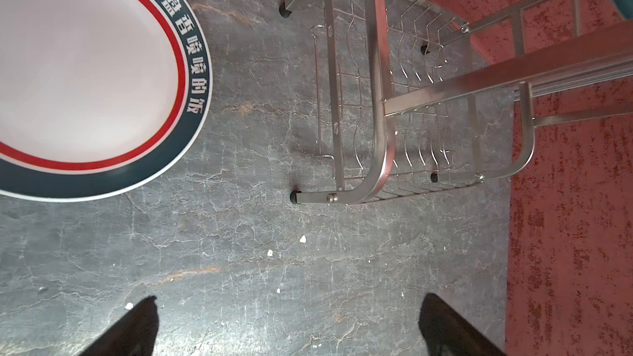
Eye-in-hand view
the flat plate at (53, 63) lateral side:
left
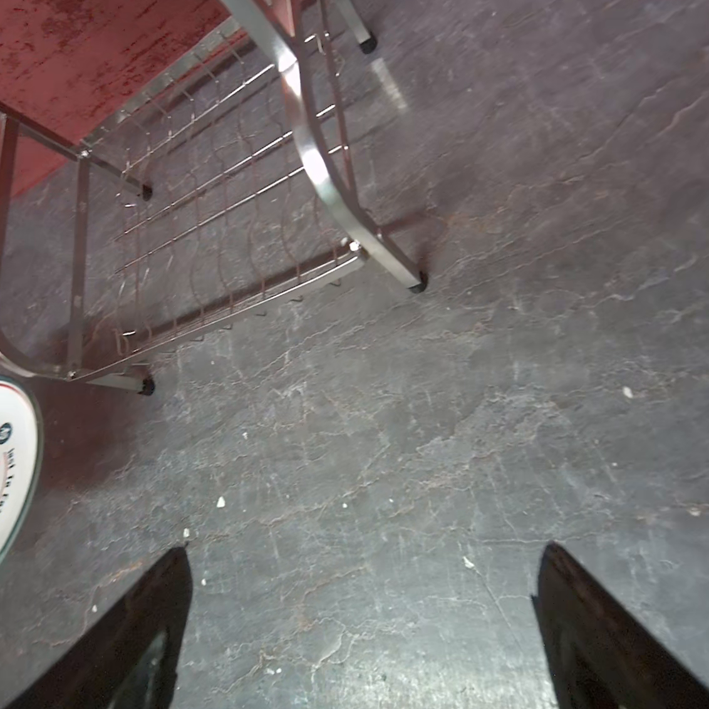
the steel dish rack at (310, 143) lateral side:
left
